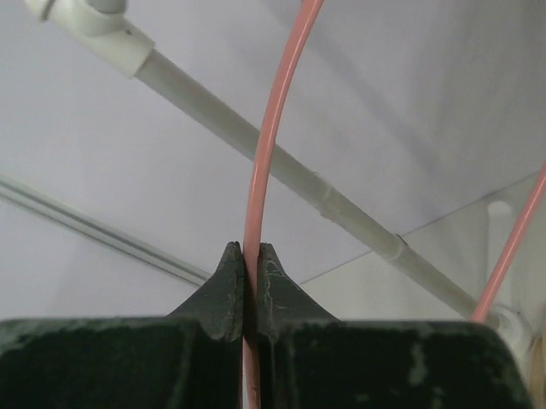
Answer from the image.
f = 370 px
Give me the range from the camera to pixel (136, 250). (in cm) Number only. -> 74.4
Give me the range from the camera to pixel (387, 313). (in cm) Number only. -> 61.2
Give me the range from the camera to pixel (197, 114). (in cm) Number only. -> 22.0
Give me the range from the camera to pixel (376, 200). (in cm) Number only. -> 60.4
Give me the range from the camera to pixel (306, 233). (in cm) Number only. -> 68.3
